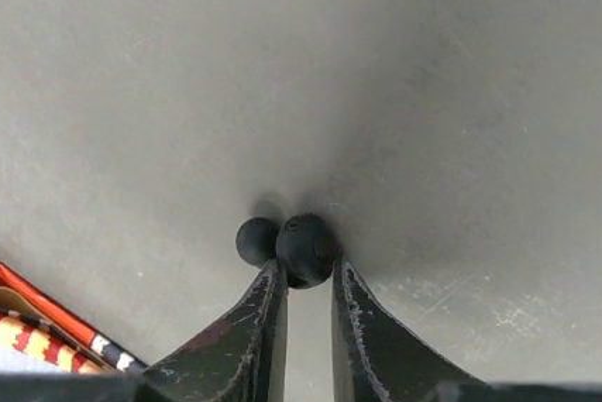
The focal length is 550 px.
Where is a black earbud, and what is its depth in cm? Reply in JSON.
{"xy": [305, 247], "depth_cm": 14.2}
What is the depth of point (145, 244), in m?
0.178
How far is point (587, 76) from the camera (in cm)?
10.6
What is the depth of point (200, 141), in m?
0.150
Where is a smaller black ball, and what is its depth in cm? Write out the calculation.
Pixel: (257, 239)
Endpoints: (253, 265), (260, 217)
Apparent size = sqrt((260 - 253)**2 + (265 - 217)**2) = 49 px
Actual size ~ 1.4 cm
Depth = focal length * actual size / apparent size = 550 * 1.4 / 49 = 15.7 cm
